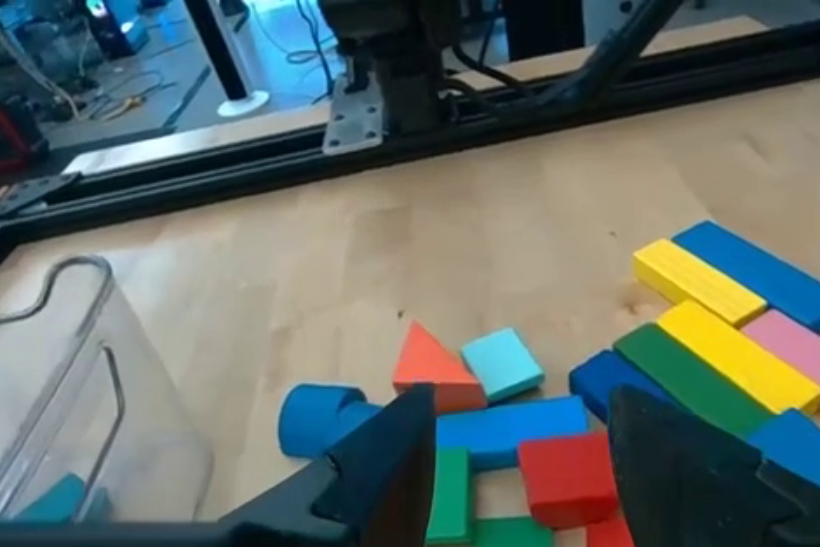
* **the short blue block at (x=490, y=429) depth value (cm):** 23.9
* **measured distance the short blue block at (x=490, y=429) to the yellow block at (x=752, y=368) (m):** 0.115
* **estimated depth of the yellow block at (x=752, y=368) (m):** 0.240
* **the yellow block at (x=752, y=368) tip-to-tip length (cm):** 7.4
